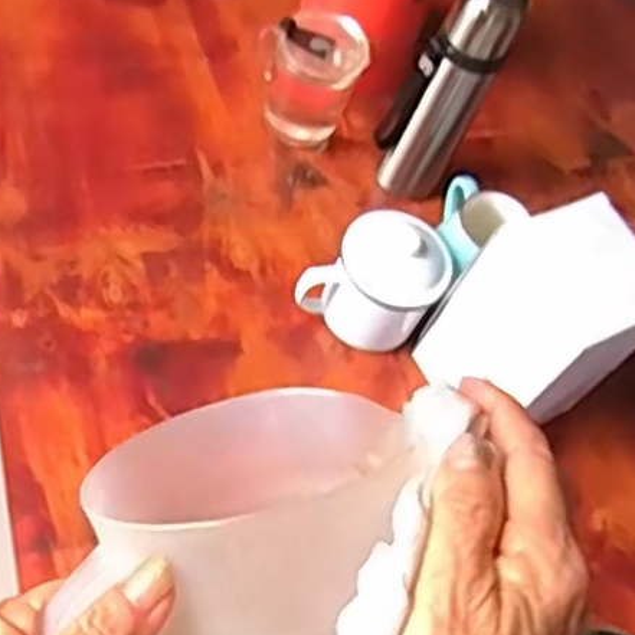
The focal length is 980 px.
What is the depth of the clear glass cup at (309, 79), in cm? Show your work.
Opposite edges: (313, 10), (313, 147)
Physical span ≈ 13.7 cm
Apparent span = 147 - 10 = 137 px
Distance = focal length * physical span / apparent span = 980 * 13.7 / 137 = 98.0 cm
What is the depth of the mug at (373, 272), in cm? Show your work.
Opposite edges: (426, 222), (333, 335)
Physical span ≈ 12.8 cm
Apparent span = sqrt((426 - 333)^2 + (335 - 222)^2) = 146 px
Distance = focal length * physical span / apparent span = 980 * 12.8 / 146 = 85.9 cm
